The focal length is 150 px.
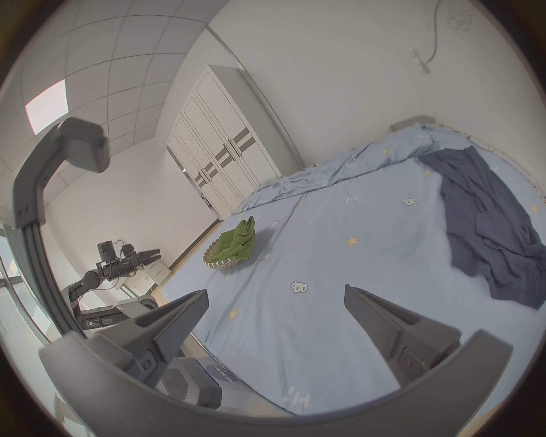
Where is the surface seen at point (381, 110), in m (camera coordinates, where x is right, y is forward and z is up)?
(1.103, 1.062, 1.099)

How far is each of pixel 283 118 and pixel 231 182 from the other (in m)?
1.077

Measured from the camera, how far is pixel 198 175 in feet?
7.273

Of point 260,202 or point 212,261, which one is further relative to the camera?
point 260,202

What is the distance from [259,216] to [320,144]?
1.277 m

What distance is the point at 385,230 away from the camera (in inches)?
13.80

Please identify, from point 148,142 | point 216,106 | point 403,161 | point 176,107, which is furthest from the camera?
point 148,142

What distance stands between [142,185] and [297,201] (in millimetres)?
3539

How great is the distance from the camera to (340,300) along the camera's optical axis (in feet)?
0.912

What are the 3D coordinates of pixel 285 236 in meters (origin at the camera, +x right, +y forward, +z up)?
(0.056, 0.622, -0.074)

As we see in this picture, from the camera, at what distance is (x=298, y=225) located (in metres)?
0.633

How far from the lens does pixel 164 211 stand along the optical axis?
285.9 cm

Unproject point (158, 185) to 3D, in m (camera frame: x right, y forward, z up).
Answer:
(-2.621, 2.833, 0.771)

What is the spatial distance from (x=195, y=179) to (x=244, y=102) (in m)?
1.552

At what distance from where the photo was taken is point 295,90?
1322 mm

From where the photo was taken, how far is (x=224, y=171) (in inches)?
74.85

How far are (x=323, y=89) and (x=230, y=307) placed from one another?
195.3 centimetres

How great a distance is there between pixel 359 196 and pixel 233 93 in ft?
5.250

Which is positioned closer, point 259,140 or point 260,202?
point 260,202

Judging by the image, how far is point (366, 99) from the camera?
1.066 meters

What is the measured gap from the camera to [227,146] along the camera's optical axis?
1625 millimetres

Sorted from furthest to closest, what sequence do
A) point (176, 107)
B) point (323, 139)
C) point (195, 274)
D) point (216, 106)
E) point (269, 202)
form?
1. point (176, 107)
2. point (323, 139)
3. point (216, 106)
4. point (269, 202)
5. point (195, 274)

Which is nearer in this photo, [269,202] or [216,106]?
[269,202]
